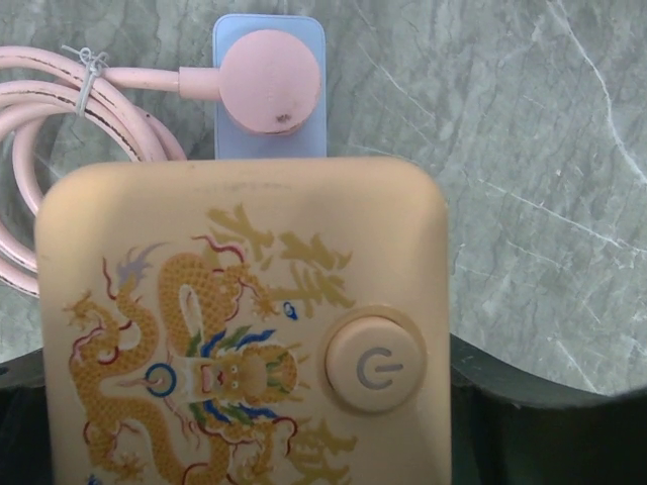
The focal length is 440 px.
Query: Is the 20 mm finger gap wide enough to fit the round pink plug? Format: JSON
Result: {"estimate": false}
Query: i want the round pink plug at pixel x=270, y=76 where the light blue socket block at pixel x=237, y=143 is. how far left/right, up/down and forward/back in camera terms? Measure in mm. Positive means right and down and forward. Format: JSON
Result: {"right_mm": -15, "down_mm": 19, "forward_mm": 21}
